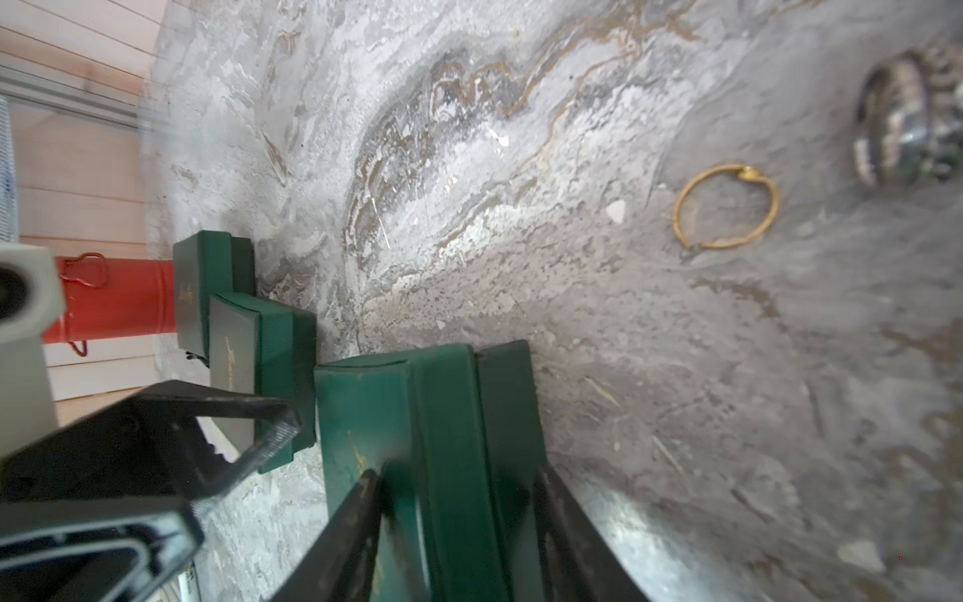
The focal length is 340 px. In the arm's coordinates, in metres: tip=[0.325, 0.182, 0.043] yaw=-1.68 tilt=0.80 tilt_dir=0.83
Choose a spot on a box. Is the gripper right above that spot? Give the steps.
Box: at (448, 417)
Spot straight below the gripper: (464, 488)
Offset right in the image ≈ 0.001 m
Offset up in the image ≈ 0.021 m
Image right, in the arm's axes = (cos(yaw), sin(yaw)) = (cos(-1.68), sin(-1.68)) = (-0.109, -0.994)
Image up, in the arm's axes = (-sin(yaw), cos(yaw)) = (0.994, -0.109)
Move = offset right × image right + offset up × image up = 0.001 × (-0.109, -0.994) + 0.021 × (0.994, -0.109) = (0.021, -0.003) m
Goal = tip + move = (0.325, 0.182) + (0.021, -0.003) = (0.346, 0.179) m
Length of the move = √(0.021² + (-0.003)²) = 0.021 m
Lined up (within 0.02 m)? 0.021 ≥ 0.02, so no
